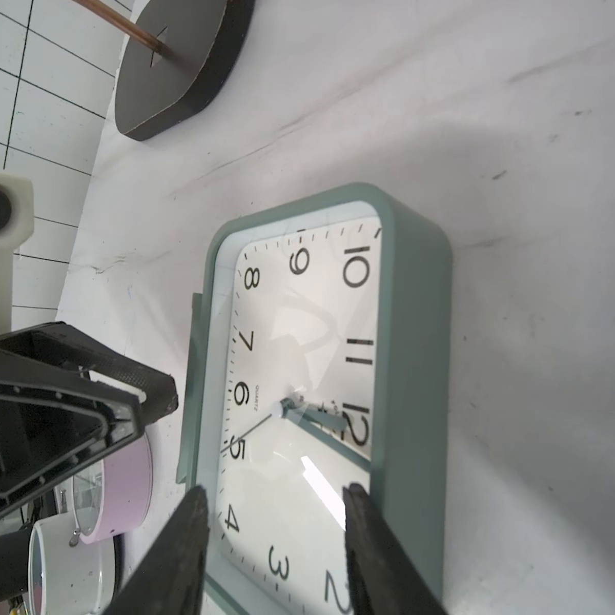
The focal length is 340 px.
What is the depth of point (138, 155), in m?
0.357
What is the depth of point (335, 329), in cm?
12.1
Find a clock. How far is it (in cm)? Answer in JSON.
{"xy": [314, 408], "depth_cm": 12.3}
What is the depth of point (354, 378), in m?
0.114
